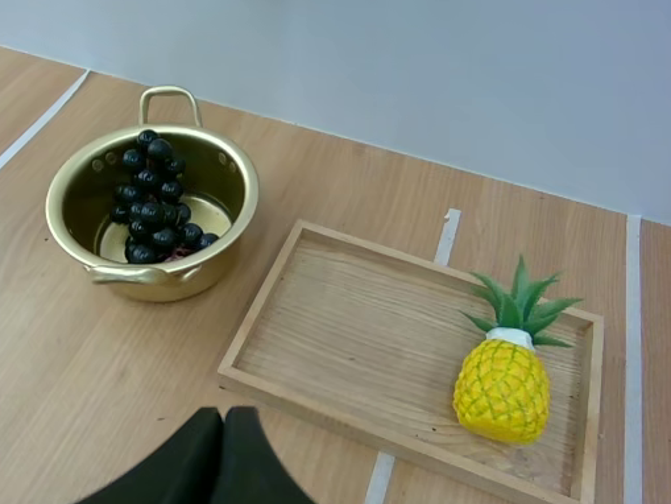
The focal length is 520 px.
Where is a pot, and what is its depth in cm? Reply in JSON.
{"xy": [220, 177], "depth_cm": 46.1}
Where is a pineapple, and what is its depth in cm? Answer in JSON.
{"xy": [501, 392], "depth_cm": 32.3}
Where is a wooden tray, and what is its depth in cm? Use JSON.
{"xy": [352, 342], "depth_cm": 40.4}
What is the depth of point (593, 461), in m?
0.337
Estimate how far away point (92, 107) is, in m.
0.575
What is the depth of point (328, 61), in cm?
49.0
